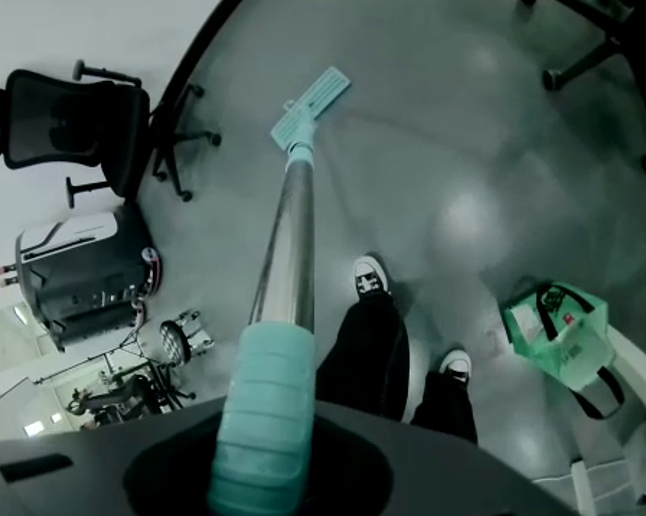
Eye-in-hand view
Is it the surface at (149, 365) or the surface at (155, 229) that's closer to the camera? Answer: surface at (155, 229)
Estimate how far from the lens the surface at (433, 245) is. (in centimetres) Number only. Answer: 68.8
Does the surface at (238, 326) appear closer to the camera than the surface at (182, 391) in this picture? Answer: yes
